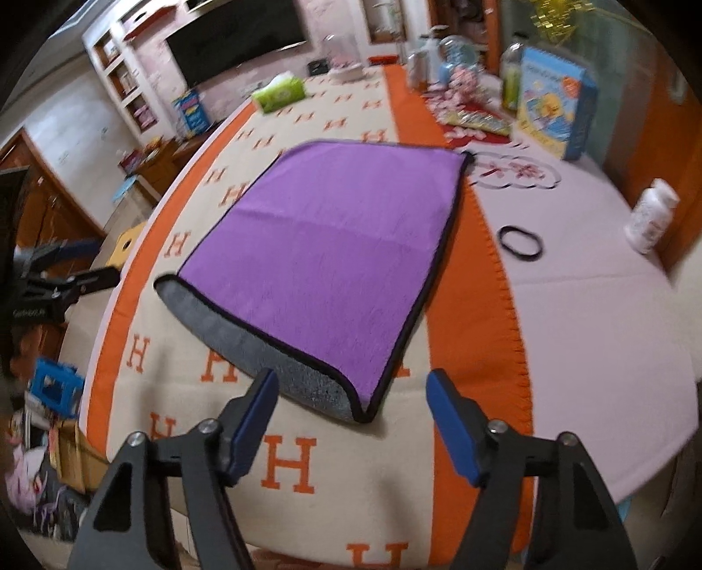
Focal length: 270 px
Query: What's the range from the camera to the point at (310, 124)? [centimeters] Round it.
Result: 45 cm
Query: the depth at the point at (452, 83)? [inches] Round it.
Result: 16 in
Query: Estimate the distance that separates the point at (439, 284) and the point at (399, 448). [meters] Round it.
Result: 0.14 m
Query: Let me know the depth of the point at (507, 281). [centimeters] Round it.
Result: 21 cm
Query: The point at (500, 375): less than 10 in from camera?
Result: yes
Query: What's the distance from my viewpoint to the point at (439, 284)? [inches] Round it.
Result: 9 in
